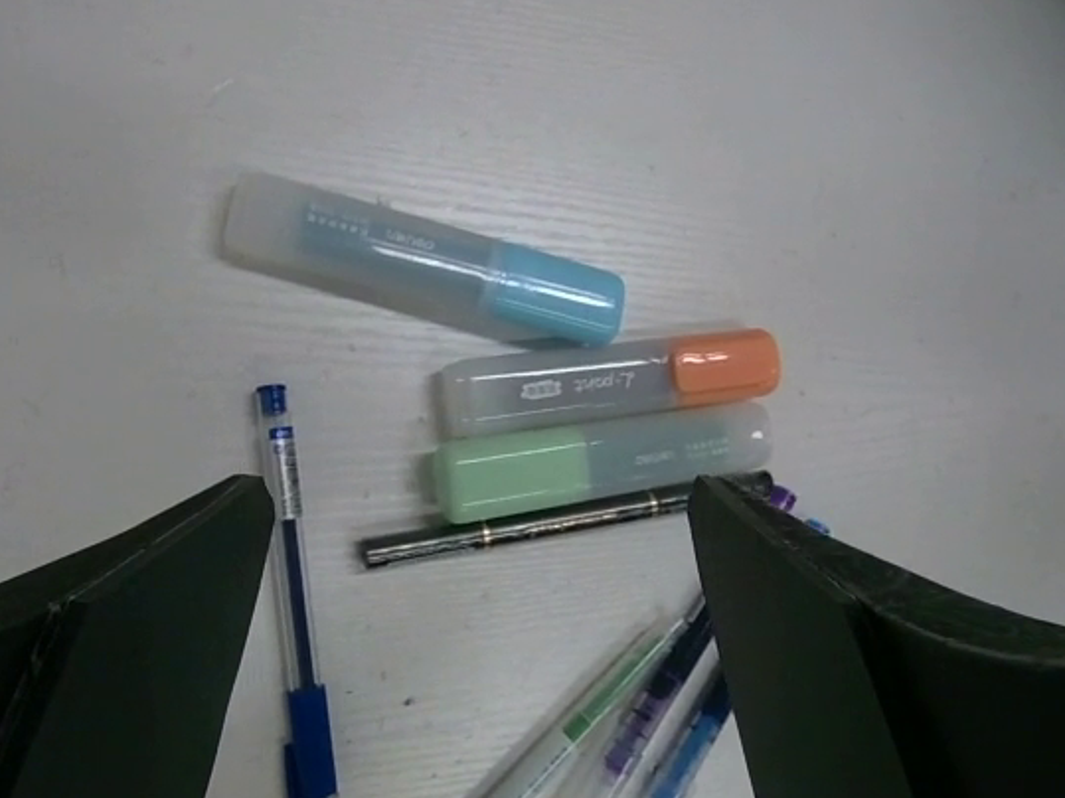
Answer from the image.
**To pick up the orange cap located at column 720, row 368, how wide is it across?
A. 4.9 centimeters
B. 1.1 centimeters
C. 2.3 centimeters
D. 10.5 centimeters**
C. 2.3 centimeters

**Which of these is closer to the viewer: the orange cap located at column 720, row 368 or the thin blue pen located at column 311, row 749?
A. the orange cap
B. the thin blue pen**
B. the thin blue pen

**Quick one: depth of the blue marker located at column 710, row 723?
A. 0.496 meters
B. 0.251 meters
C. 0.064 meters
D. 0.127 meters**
B. 0.251 meters

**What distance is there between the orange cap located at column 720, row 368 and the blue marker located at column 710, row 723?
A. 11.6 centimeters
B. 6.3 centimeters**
A. 11.6 centimeters

